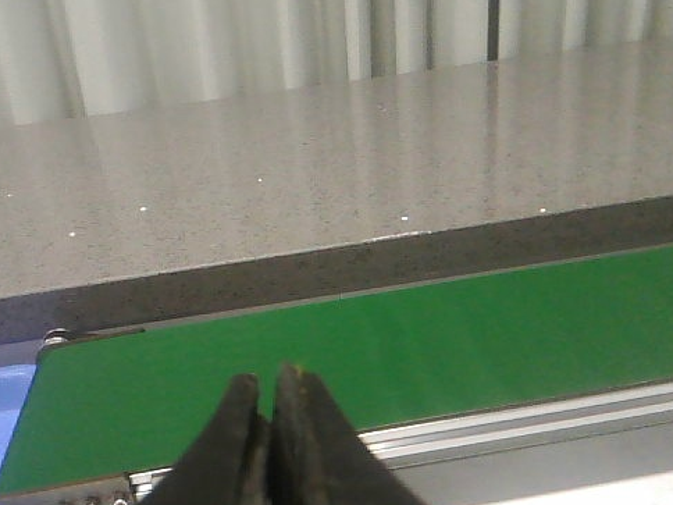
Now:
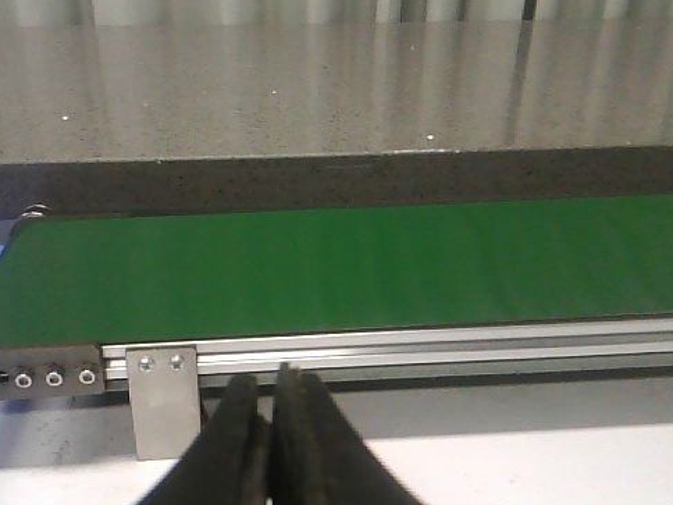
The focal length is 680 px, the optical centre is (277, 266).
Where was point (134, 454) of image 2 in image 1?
out of view
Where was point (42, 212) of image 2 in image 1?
[62, 336]
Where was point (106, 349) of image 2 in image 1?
[134, 478]
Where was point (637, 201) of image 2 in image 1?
[597, 263]
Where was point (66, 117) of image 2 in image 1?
[73, 233]
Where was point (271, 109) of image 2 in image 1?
[259, 201]
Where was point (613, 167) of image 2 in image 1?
[575, 228]
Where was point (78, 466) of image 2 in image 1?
out of view
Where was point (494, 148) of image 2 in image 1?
[463, 225]
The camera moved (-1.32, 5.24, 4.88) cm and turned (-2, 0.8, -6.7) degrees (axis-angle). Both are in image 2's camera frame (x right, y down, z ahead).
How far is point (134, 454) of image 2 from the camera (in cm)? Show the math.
Match in image 1: out of view, so can't triangulate
Depth by eye ~ 35.8 cm
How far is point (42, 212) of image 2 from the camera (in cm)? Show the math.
Match in image 1: (62, 336)
Lens distortion: small
Without the rotation = (62, 336) rotated by (2, -0.8, 6.7) degrees = (47, 286)
Disparity in y = 286 - 212 = 74 px
Pixels from centre = 286 - 266 = 20 px
Depth = (focal length * move down - pixels from centre * move ahead) / disparity = (680 * 5.24 - 20 * 4.88) / 74 = (3563.2 - 97.6) / 74 = 3465.6 / 74 = 46.8 cm
